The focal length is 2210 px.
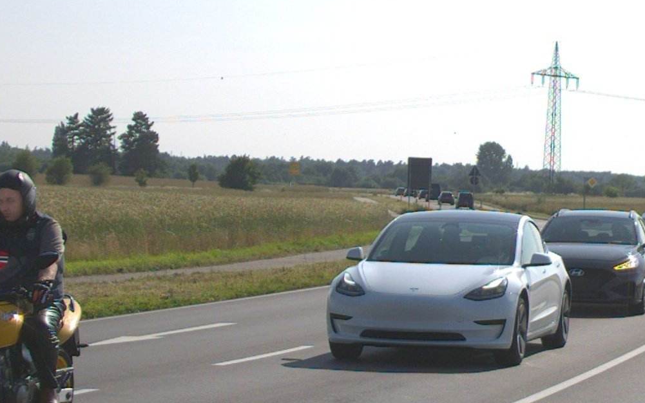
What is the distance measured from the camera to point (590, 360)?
21.3 meters

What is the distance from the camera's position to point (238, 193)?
67.1m

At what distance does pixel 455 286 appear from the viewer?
20.6 meters

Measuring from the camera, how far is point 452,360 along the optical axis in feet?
68.8

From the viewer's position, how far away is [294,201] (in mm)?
71787

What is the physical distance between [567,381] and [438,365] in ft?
5.99

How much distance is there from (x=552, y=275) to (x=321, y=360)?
2.64 m

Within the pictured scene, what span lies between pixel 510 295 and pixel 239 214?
43.9 metres

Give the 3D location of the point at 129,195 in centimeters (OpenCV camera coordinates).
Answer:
(-557, -18, 6422)

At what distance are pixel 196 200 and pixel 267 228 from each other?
542cm

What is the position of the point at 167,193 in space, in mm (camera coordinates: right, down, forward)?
(-4712, -234, 67576)

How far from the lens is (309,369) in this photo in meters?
19.7

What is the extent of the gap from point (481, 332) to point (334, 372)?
1.75 metres

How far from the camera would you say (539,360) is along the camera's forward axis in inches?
821

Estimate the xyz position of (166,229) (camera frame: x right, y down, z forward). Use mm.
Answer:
(-4003, 715, 56879)

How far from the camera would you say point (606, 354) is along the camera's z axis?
22.3 meters

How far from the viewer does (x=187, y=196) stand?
68.6m

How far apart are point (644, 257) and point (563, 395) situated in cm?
1345
